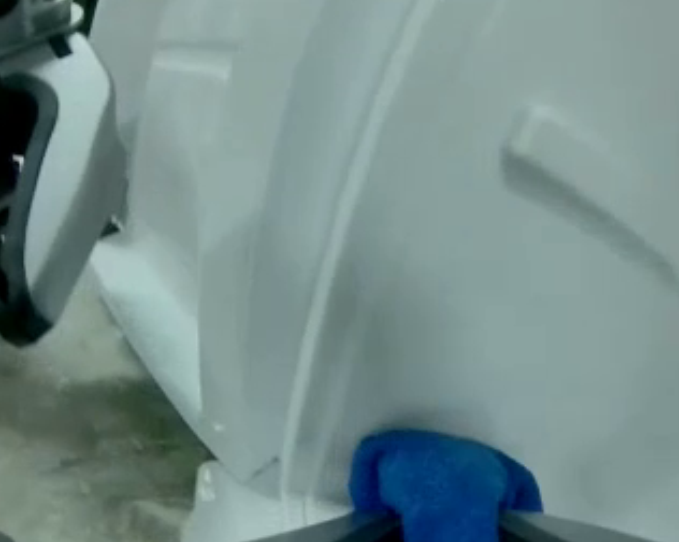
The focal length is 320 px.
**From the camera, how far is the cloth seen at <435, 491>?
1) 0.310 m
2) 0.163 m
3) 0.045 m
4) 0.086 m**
4

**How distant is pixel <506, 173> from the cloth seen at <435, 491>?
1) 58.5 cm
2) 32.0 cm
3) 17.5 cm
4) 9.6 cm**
4

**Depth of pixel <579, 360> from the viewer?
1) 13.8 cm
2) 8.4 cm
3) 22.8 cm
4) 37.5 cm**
2

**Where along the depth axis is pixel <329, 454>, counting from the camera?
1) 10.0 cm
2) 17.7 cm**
1

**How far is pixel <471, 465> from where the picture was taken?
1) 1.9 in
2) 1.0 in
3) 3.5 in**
3

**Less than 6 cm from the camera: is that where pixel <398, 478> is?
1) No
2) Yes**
1

